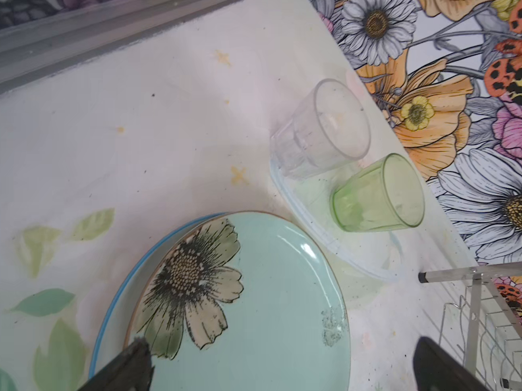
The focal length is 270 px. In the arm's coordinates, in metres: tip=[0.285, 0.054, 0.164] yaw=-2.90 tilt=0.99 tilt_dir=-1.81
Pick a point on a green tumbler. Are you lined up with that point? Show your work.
Green tumbler: at (377, 202)
Where the gripper would land if lowered straight down: (173, 335)
Gap right in the image ≈ 0.182 m
Gap up in the image ≈ 0.120 m
Image right, in the arm's axes = (cos(yaw), sin(yaw)) = (cos(-2.90), sin(-2.90)) = (-0.971, -0.239)
Image up, in the arm's axes = (-sin(yaw), cos(yaw)) = (0.239, -0.971)
Move = gap right × image right + gap up × image up = 0.182 × (-0.971, -0.239) + 0.120 × (0.239, -0.971) = (-0.148, -0.160) m
Goal = tip + move = (0.285, 0.054) + (-0.148, -0.160) = (0.137, -0.106) m
Length of the move = √((-0.148)² + (-0.160)²) = 0.218 m
Lined up (within 0.02 m)? 0.218 ≥ 0.02, so no
